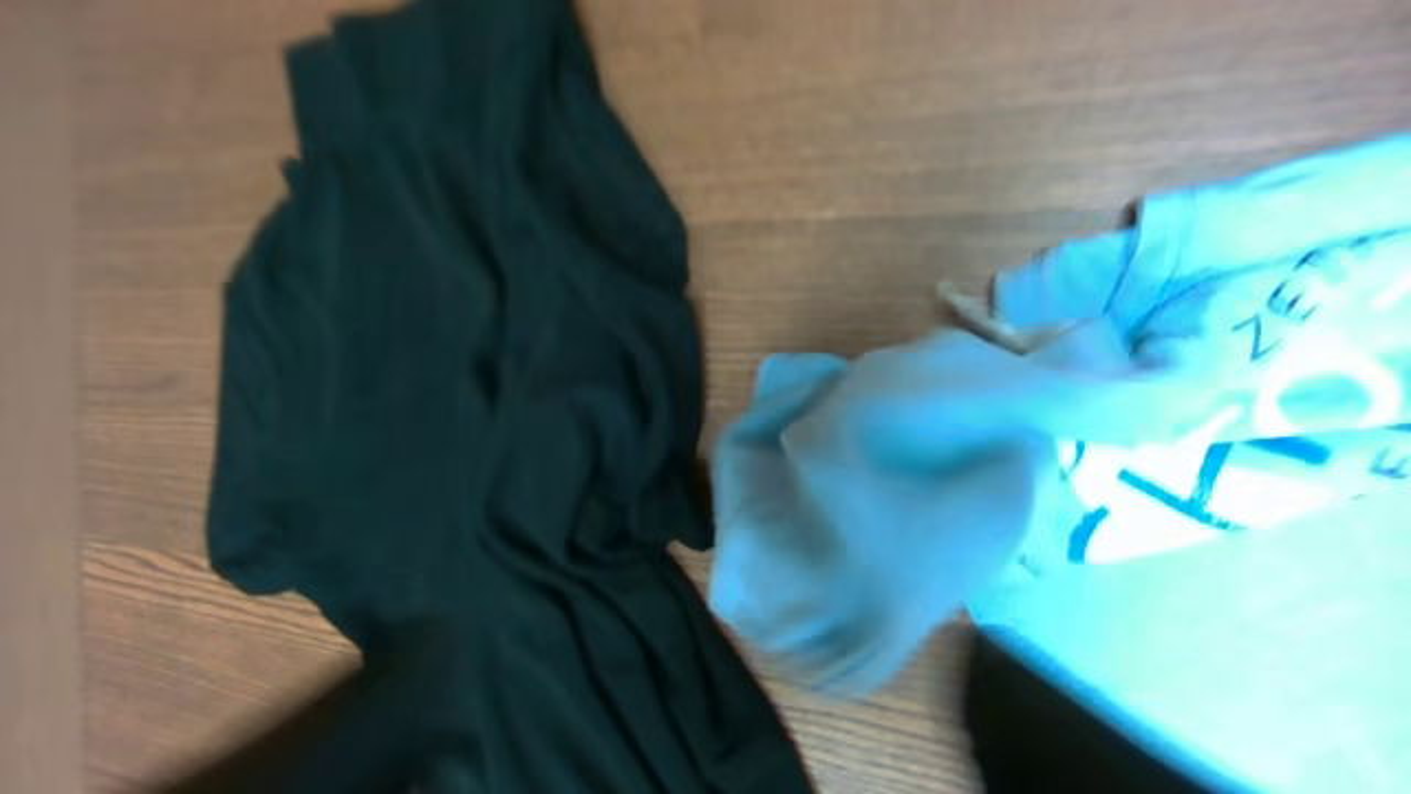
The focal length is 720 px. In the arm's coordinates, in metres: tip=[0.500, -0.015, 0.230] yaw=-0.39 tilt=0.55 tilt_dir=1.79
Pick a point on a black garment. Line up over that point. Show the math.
Black garment: pixel (464, 373)
Going straight down, the gripper lands at: (884, 472)
Error right in the image ≈ -0.201 m
Error up in the image ≈ 0.043 m
Image right, in the arm's axes = (cos(yaw), sin(yaw)) = (cos(-0.39), sin(-0.39)) = (0.925, -0.380)
Image up, in the arm's axes = (-sin(yaw), cos(yaw)) = (0.380, 0.925)
Move = error right × image right + error up × image up = -0.201 × (0.925, -0.380) + 0.043 × (0.380, 0.925) = (-0.170, 0.116) m
New position = tip + move = (0.500, -0.015) + (-0.170, 0.116) = (0.330, 0.101) m
Length of the move = √((-0.170)² + 0.116²) = 0.206 m
Lined up to begin with (within 0.02 m)? 0.206 ≥ 0.02, so no
